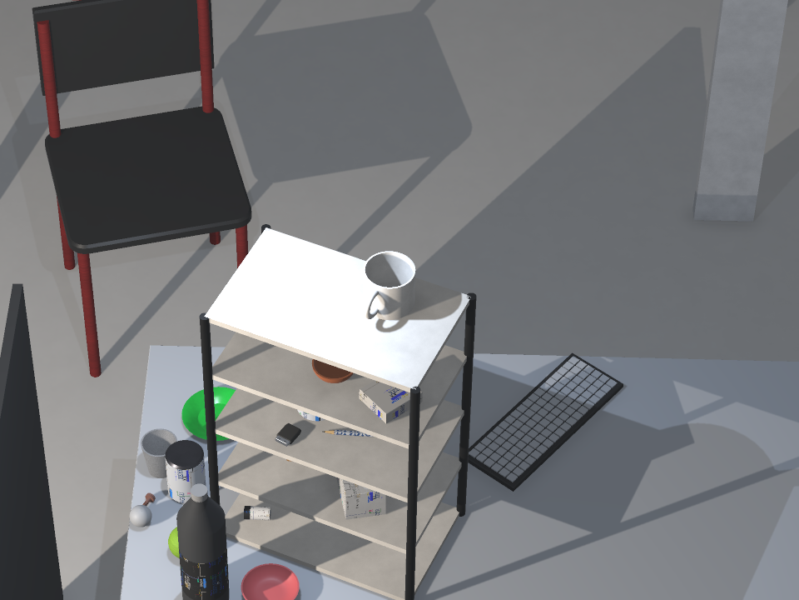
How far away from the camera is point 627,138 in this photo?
7.07m

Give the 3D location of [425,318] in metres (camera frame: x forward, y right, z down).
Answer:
(4.576, 0.046, 0.033)

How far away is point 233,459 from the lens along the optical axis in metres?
4.93

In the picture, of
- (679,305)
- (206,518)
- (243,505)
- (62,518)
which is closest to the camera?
(206,518)

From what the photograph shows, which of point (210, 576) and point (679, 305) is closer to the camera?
point (210, 576)

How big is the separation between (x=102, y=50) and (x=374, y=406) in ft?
6.30

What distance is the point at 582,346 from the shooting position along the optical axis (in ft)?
21.48

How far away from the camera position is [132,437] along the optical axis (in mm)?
6321

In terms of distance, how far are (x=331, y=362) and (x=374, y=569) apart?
595 mm

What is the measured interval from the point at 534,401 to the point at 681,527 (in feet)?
1.34

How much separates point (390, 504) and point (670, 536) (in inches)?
22.23

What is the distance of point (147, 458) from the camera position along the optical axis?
5059 millimetres

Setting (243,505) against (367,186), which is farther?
(367,186)

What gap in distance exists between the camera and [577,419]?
520.1 centimetres

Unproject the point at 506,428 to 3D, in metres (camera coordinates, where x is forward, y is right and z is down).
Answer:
(5.185, 0.212, 0.255)

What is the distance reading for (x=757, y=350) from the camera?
257.69 inches

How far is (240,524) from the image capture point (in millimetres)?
5011

